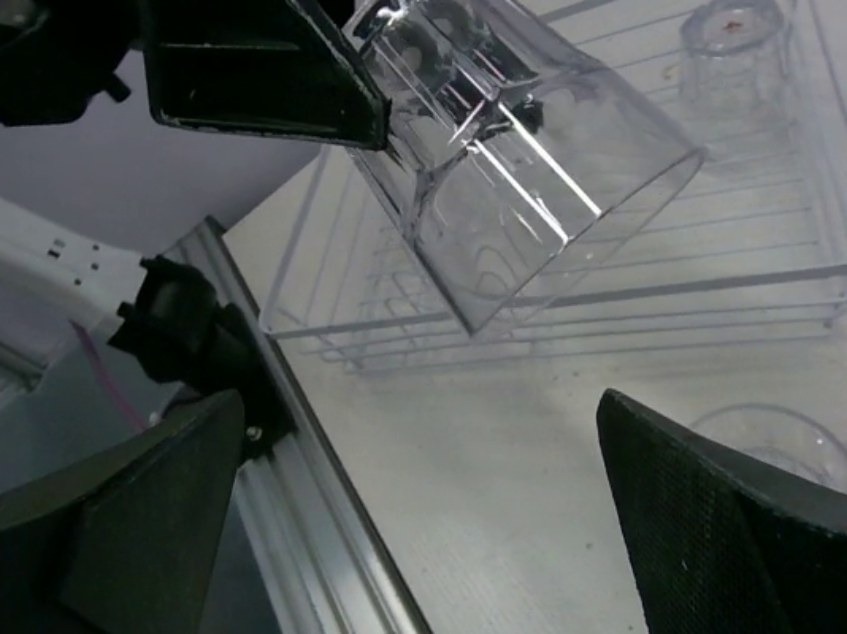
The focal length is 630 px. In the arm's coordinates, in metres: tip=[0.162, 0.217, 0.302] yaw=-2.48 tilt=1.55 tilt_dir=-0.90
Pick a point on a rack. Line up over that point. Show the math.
Rack: at (763, 248)
Where the gripper would land: (647, 620)
Error right in the image ≈ 0.133 m
Error up in the image ≈ 0.234 m
Image right, in the arm's axes = (cos(yaw), sin(yaw)) = (cos(-2.48), sin(-2.48)) = (-0.789, -0.614)
Image up, in the arm's axes = (-sin(yaw), cos(yaw)) = (0.614, -0.789)
Move = error right × image right + error up × image up = 0.133 × (-0.789, -0.614) + 0.234 × (0.614, -0.789) = (0.039, -0.266) m
Target = tip + move = (0.162, 0.217) + (0.039, -0.266) = (0.201, -0.049) m
Length of the move = √(0.039² + (-0.266)²) = 0.269 m
Already lined up (within 0.02 m)? 0.269 ≥ 0.02, so no
